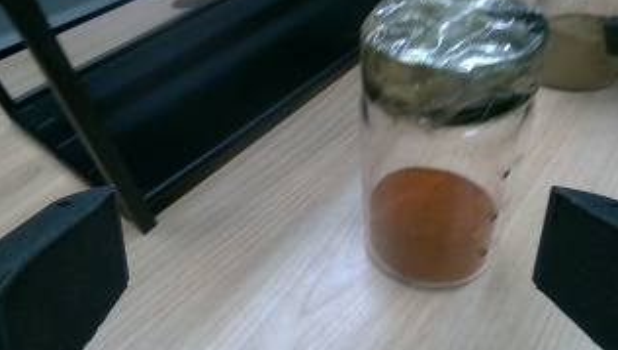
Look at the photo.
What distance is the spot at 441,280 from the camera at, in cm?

15.9 cm

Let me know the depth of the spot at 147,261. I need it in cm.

18.6 cm

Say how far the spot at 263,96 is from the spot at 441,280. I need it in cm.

15.0 cm

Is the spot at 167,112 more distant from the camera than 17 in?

No

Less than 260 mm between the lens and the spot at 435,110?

Yes

